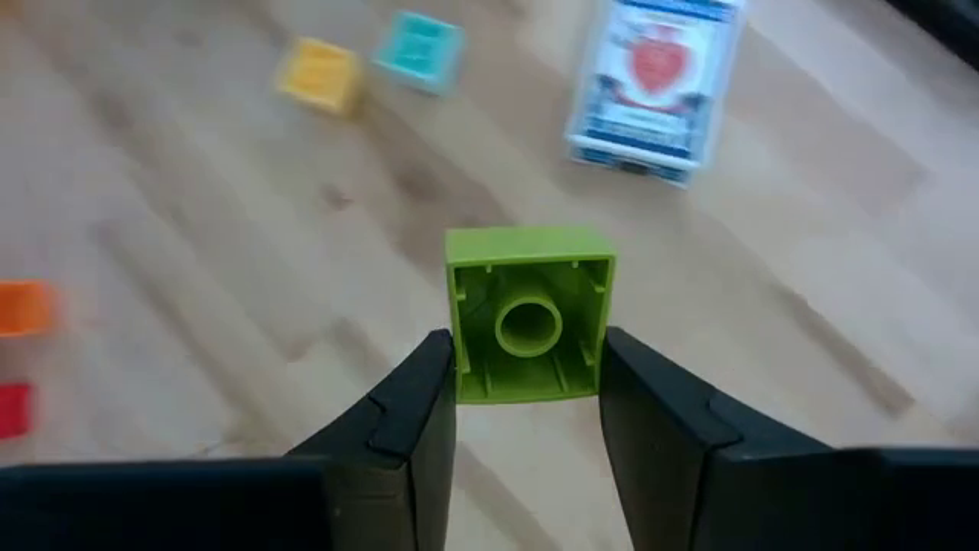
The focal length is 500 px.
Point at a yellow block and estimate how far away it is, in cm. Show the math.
Position in the image: (321, 77)
Edge pixels: (312, 103), (334, 46)
Span in pixels = √((334 − 312)² + (103 − 46)²) = 61 px
Real span ≈ 3.3 cm
Distance = focal length × real span ÷ span in pixels = 500 × 3.3 ÷ 61 = 27.0 cm
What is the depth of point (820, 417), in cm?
24.1
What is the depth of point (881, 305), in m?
0.242
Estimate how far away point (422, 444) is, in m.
0.068
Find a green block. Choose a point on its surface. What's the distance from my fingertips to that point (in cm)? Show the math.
Where the fingertips would meet: at (535, 357), depth ≈ 10.9 cm
Green block: at (528, 274), depth ≈ 10.6 cm
Ahead = object depth − fingertip depth = 10.6 − 10.9 = -0.3 cm
Right of the fingertips ≈ -0.2 cm
Down from the fingertips ≈ -1.8 cm
Total distance = √(ahead² + right² + down²) = √((-0.3)² + (-0.2)² + (-1.8)²) = 1.8 cm
